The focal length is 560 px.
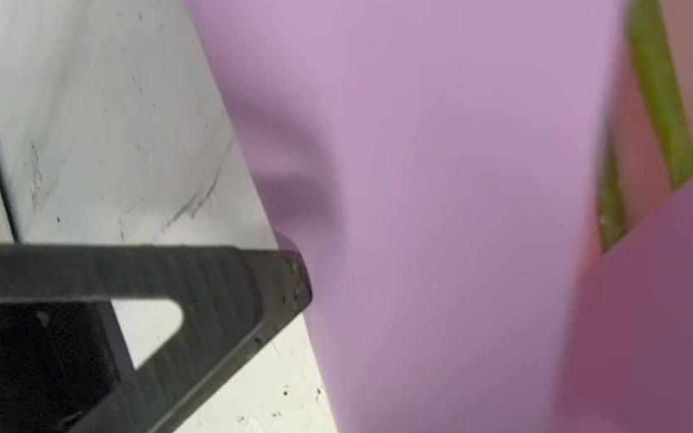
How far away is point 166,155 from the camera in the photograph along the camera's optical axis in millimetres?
266

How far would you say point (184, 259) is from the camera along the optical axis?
0.350ft

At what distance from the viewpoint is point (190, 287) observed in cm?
10.6

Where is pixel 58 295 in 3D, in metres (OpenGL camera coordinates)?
(-0.051, -0.014, -0.103)

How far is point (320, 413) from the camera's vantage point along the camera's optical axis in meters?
0.203

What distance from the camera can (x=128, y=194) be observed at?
0.298 meters

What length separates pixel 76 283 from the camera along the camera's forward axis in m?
0.104

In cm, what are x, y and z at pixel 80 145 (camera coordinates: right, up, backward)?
(-14.9, 3.5, -33.6)

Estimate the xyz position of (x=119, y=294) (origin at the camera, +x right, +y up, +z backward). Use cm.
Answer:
(-4.1, -1.4, -10.5)

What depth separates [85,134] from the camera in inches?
12.95

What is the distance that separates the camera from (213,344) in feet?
0.344

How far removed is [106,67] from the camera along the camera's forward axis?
0.301 meters
